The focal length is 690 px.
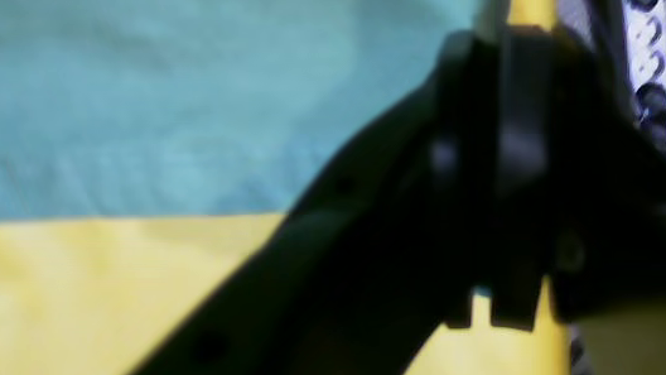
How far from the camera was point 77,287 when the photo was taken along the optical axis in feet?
0.782

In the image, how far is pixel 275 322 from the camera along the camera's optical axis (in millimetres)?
69

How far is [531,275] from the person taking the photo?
3.75 inches

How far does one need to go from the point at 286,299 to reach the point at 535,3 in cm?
13.9

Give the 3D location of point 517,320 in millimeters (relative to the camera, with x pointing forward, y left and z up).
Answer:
(100, -27, -20)

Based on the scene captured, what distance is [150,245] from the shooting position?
0.752ft

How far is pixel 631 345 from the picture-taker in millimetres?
81

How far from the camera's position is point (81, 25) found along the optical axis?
20.9 cm

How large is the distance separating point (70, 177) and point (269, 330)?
174mm

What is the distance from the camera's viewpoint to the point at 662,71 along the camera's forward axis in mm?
781

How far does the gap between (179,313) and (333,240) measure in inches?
6.42

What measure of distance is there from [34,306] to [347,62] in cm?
12.5

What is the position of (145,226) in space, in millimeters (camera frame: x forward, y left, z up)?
(227, 53, -11)

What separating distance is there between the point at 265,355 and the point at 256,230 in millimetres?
155

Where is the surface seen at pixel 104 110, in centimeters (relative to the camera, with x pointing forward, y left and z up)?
(21.8, 6.3, 2.3)

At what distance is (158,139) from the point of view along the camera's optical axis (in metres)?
0.217

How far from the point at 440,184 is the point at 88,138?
0.508 feet

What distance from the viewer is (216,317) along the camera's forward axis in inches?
2.84
